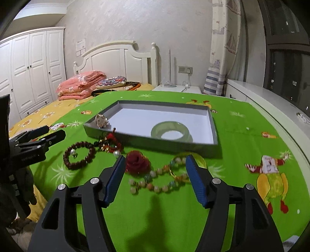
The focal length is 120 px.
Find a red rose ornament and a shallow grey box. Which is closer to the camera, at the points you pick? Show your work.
Red rose ornament: pixel (137, 164), depth ~ 17.3 cm
Shallow grey box: pixel (212, 124), depth ~ 24.4 cm
Comparison: 17.3 < 24.4
Answer: red rose ornament
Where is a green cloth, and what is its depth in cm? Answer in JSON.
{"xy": [232, 140], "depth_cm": 23.1}
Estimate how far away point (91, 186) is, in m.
0.064
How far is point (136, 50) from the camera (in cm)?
133.4
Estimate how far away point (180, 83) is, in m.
1.428
